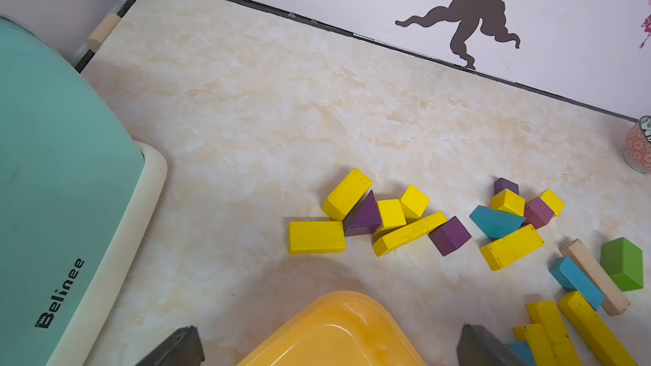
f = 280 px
Q1. To keep a tool well away from the purple cube near 450,235, on which side of the yellow cube near 317,237 should it wait, right or left in the image?
A1. left

Q2. A person faces the camera. To push the yellow cube near 317,237 toward the purple cube near 450,235, which way should they slide it, their right or left?
A2. left

